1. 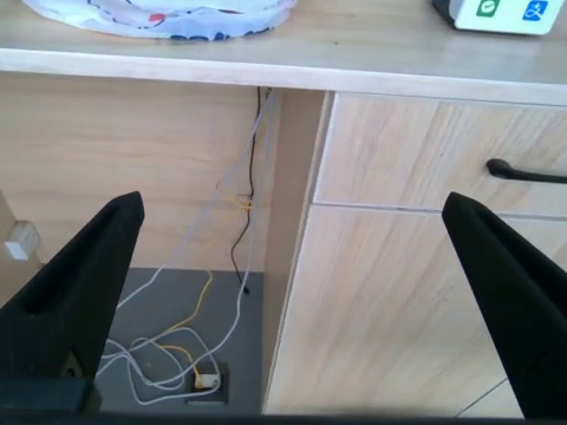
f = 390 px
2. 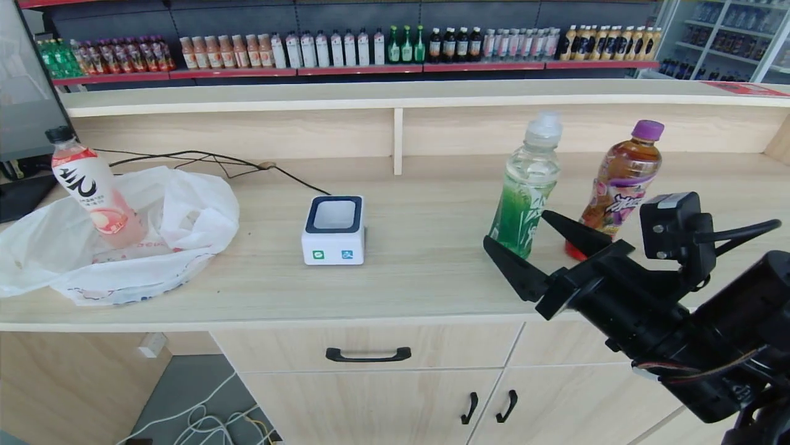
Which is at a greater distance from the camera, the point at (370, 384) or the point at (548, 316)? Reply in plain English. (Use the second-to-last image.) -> That's the point at (370, 384).
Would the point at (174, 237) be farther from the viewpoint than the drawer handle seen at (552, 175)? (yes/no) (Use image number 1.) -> yes
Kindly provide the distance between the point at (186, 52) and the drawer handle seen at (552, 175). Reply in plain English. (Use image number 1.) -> Straight line: 35.2 cm.
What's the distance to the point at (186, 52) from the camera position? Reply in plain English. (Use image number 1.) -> Depth: 31.9 cm.
